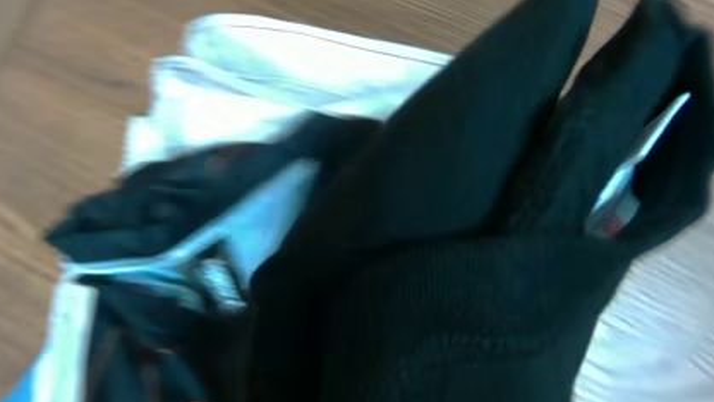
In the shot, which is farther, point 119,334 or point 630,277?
point 630,277

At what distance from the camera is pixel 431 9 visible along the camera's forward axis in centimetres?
40.1

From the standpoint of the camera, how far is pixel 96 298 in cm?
29.6

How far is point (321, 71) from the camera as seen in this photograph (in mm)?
323

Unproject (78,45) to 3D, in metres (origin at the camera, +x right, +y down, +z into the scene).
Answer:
(-0.209, -0.116, 0.416)

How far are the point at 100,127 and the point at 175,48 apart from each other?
8.0cm

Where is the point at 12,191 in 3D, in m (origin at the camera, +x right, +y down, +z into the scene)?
(-0.251, -0.007, 0.399)

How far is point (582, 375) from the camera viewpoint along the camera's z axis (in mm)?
350

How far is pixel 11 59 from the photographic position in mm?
418

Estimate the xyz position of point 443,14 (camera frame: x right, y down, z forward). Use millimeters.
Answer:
(61, -131, 400)

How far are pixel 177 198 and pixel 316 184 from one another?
0.236ft

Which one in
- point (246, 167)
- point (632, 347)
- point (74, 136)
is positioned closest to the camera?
point (246, 167)

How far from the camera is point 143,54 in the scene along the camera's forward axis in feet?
1.348

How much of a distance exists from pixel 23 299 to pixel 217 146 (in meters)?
0.203

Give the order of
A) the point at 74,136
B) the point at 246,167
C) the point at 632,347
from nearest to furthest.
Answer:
the point at 246,167 < the point at 632,347 < the point at 74,136

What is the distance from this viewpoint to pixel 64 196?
395 millimetres

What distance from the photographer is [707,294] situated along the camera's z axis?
1.160ft

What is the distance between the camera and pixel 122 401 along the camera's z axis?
0.904 ft

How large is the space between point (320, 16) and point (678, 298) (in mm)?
306

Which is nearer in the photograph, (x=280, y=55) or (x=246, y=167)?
(x=246, y=167)

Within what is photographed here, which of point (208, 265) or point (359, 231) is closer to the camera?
point (359, 231)

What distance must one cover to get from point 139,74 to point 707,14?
39.9cm

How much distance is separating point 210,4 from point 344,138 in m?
0.193
